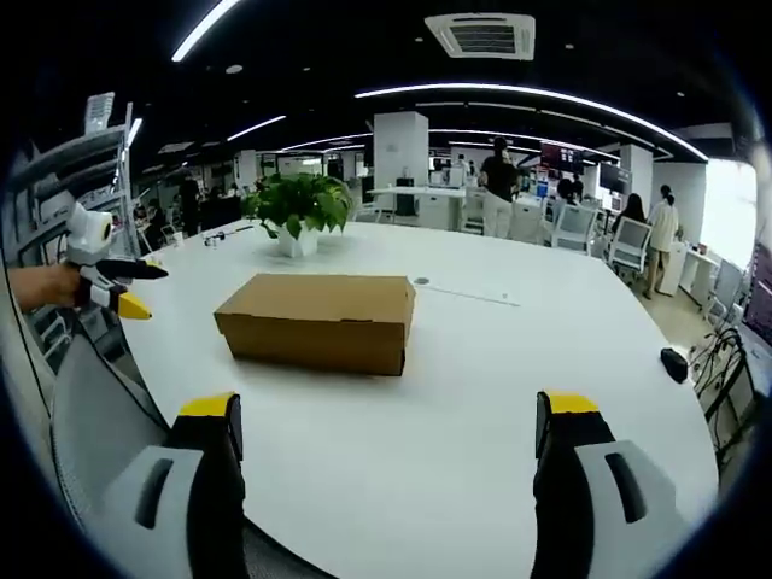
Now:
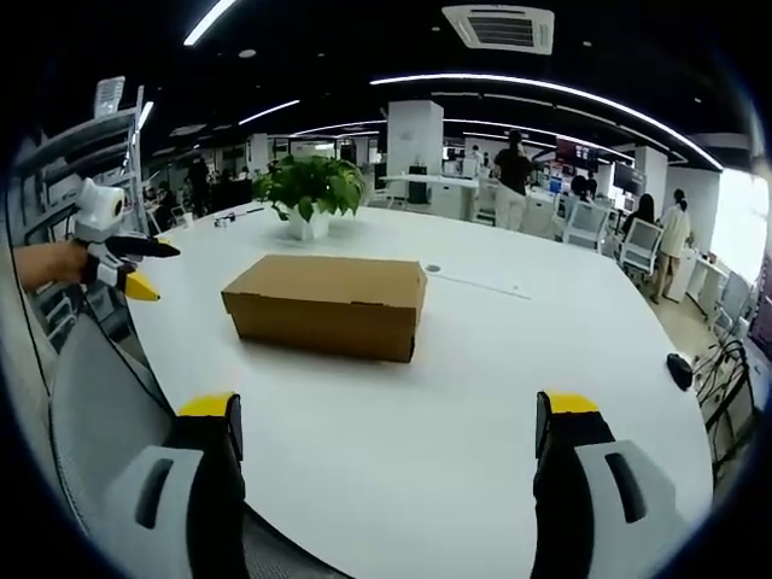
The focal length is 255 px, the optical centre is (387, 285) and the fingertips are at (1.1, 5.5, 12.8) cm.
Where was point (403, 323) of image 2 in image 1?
[393, 337]
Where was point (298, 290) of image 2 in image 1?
[289, 309]
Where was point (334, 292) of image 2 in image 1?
[324, 310]
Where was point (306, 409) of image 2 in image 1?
[302, 424]
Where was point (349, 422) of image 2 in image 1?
[343, 436]
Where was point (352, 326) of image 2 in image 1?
[343, 343]
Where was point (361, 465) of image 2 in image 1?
[357, 476]
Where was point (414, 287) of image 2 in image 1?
[402, 302]
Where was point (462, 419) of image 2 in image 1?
[455, 427]
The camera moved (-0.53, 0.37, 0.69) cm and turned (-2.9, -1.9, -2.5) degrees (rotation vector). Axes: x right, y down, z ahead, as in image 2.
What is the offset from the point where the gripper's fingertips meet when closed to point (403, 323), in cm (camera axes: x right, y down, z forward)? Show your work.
Match in image 1: (393, 337)
Lens distortion: small
Corrected for the turn = (393, 337) rotated by (2.9, 1.9, 2.5) degrees = (399, 324)
Disparity in x = 399 - 403 = -4 px, too small to triangulate
Depth: about 31.5 cm
Right of the camera = (x - centre x) * depth / focal length = (403 - 387) * 31.5 / 255 = 2.0 cm
Down from the camera = (y - centre y) * depth / focal length = (323 - 285) * 31.5 / 255 = 4.7 cm
From the fingertips = (right, down, depth) - fingertips = (2.0, 4.7, 31.5) - (1.1, 5.5, 12.8) = (0.9, -0.8, 18.7) cm
Between the fingers? no
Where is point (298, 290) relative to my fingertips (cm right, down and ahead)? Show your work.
Match in image 1: (289, 309)
Lens distortion: small
Corrected for the turn = (289, 309) rotated by (2.9, 1.9, 2.5) degrees = (298, 292)
Disparity in y = 292 - 290 = 2 px, too small to triangulate
Depth: about 34.3 cm
Right of the camera: about -12.5 cm
Down from the camera: about 0.7 cm
From the fingertips = (right, down, depth) - fingertips = (-12.5, 0.7, 34.3) - (1.1, 5.5, 12.8) = (-13.6, -4.8, 21.5) cm
Between the fingers? no
